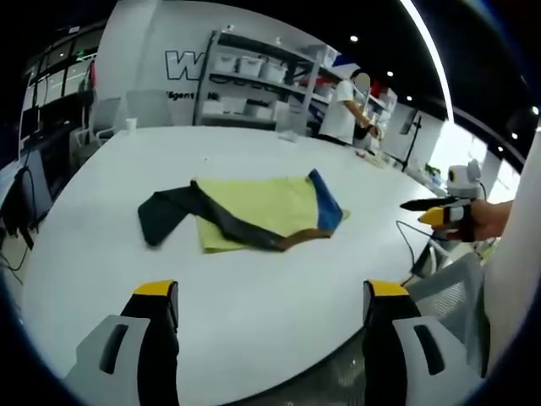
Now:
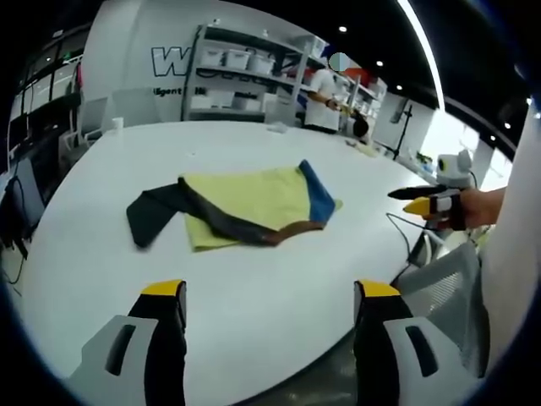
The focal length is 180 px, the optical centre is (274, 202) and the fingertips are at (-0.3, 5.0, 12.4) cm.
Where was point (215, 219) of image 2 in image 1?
[226, 223]
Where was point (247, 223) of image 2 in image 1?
[256, 228]
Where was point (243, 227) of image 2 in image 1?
[252, 232]
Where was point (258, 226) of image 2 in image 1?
[267, 231]
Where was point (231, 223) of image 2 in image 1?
[241, 228]
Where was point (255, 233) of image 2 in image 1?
[264, 238]
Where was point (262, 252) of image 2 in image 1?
[270, 257]
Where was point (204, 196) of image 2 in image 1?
[215, 200]
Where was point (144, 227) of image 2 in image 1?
[155, 227]
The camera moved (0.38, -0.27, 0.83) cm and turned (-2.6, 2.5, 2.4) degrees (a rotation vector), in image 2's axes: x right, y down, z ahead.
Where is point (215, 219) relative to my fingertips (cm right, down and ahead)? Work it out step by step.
In image 1: (226, 223)
Lens distortion: small
With the camera's turn undone = (226, 223) rotated by (2.6, -2.5, -2.4) degrees = (218, 217)
Disparity in x = 218 − 215 = 3 px, too small to triangulate
Estimated depth ≈ 29.6 cm
Right of the camera ≈ -9.9 cm
Down from the camera ≈ 2.8 cm
From the fingertips = (right, down, depth) − fingertips = (-9.9, 2.8, 29.6) − (-0.3, 5.0, 12.4) = (-9.6, -2.2, 17.2) cm
Between the fingers? no
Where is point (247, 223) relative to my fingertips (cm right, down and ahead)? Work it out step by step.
In image 1: (256, 228)
Lens distortion: small
With the camera's turn undone = (256, 228) rotated by (2.6, -2.5, -2.4) degrees = (249, 221)
Disparity in x = 249 − 247 = 2 px, too small to triangulate
Estimated depth ≈ 30.9 cm
Right of the camera = (x − centre x) × depth / focal length = (247 − 274) × 30.9 / 180 = -4.6 cm
Down from the camera = (y − centre y) × depth / focal length = (223 − 202) × 30.9 / 180 = 3.6 cm
From the fingertips = (right, down, depth) − fingertips = (-4.6, 3.6, 30.9) − (-0.3, 5.0, 12.4) = (-4.3, -1.4, 18.5) cm
Between the fingers? no
